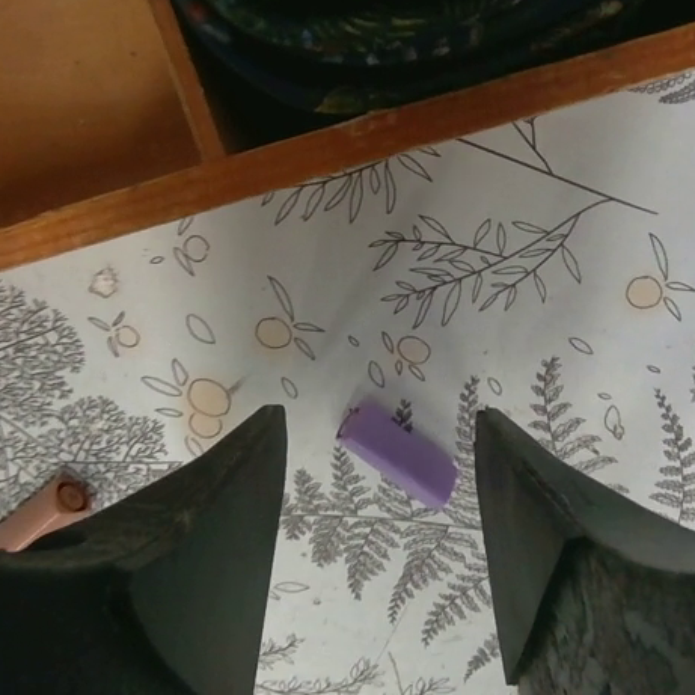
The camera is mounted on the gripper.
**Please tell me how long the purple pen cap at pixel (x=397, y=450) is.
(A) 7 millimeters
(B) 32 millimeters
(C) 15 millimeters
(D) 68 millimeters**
B

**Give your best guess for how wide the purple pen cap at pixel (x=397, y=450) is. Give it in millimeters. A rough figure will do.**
13 millimeters

